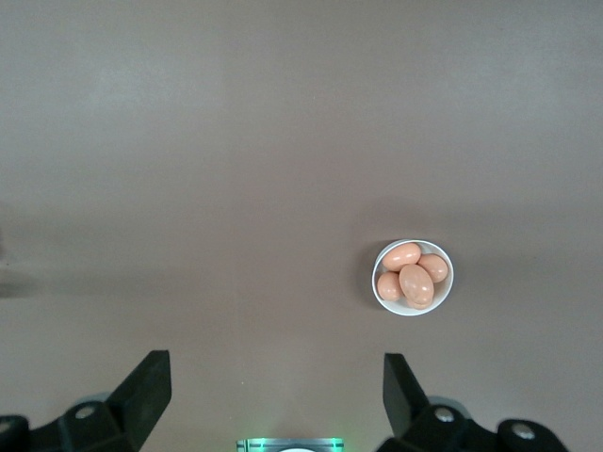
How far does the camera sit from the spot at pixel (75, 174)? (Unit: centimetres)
54.8 centimetres

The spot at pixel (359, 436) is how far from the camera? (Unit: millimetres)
660 millimetres

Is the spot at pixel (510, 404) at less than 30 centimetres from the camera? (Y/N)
N

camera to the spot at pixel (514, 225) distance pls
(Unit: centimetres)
55.9 centimetres

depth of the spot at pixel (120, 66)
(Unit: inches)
20.0 inches

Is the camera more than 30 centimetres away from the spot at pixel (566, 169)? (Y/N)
Y

